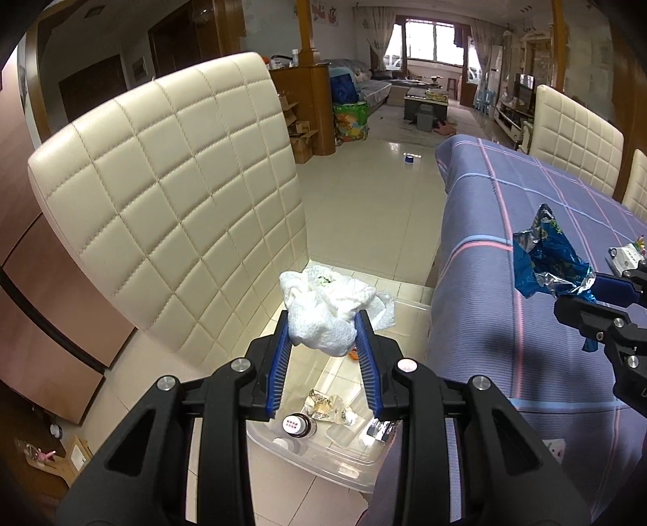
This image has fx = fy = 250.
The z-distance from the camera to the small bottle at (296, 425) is 32 cm.
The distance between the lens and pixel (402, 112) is 327 cm.
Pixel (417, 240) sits 135 cm from the camera.
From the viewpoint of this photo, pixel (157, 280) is 25 cm away.
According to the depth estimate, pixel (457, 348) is 17 cm from the camera.
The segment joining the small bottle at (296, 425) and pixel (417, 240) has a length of 124 cm.
